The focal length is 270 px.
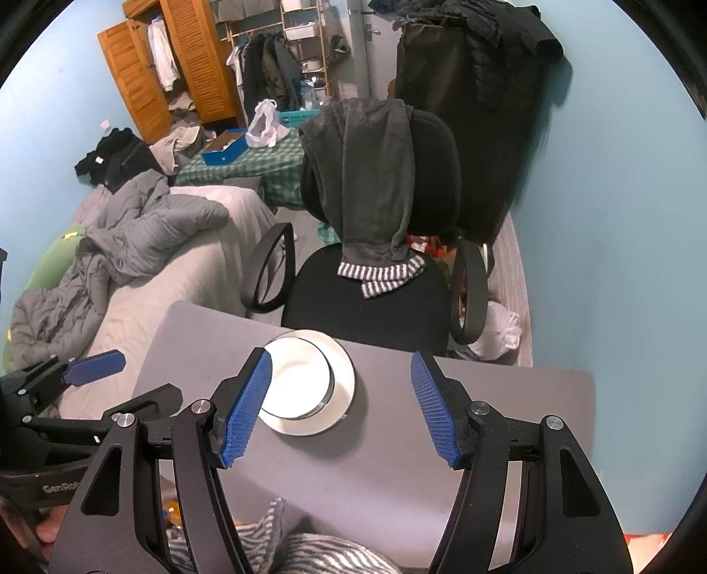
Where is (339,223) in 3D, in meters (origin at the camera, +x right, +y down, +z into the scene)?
(-0.011, -0.186, 0.796)

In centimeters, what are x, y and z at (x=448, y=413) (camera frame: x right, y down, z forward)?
(3.6, 4.3, 8.0)

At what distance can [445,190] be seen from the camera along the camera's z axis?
623mm

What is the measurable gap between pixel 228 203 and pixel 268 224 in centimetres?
26.9

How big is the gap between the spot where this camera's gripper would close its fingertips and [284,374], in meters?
0.237

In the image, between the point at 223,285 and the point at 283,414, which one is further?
the point at 223,285

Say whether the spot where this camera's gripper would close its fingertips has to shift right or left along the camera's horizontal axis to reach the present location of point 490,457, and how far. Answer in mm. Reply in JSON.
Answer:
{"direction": "right", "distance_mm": 41}

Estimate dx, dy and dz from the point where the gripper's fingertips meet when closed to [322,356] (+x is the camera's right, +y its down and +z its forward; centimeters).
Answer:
(-2.8, 5.4, 21.2)

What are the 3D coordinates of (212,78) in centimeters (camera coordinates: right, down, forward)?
(-101.8, -162.3, 147.6)

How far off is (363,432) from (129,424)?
38.5cm

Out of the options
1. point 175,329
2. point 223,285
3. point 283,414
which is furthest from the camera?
point 223,285

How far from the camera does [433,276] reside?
0.775m

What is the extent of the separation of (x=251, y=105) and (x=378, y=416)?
2207mm

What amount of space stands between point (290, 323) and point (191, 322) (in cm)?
28.8

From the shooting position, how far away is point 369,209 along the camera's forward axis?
740mm

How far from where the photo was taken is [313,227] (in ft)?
5.182

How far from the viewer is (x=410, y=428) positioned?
1.247ft

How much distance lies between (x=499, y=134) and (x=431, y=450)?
35.98 inches

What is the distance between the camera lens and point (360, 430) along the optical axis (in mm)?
387

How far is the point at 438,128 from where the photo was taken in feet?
1.775

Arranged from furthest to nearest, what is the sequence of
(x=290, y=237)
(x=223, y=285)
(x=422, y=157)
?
(x=223, y=285) > (x=290, y=237) > (x=422, y=157)

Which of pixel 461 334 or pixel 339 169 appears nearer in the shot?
pixel 461 334

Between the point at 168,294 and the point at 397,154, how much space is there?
90.0 cm

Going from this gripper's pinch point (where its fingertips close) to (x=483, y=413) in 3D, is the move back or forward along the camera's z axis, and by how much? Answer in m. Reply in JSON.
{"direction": "back", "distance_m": 0.054}

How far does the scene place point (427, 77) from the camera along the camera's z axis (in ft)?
2.060

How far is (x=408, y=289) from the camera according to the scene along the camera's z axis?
76.3cm

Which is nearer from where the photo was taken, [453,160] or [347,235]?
[453,160]
